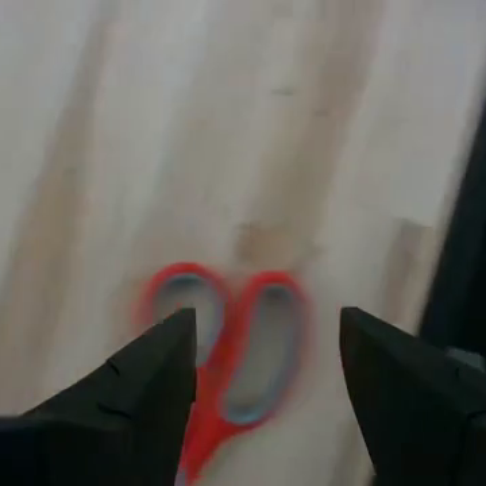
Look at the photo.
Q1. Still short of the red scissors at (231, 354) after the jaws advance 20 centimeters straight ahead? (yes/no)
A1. No.

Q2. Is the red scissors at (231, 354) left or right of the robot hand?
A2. Left.

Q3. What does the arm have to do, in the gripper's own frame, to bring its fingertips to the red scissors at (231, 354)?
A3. Left: 1.1 centimeters / down: 6.0 centimeters / forward: 7.6 centimeters.

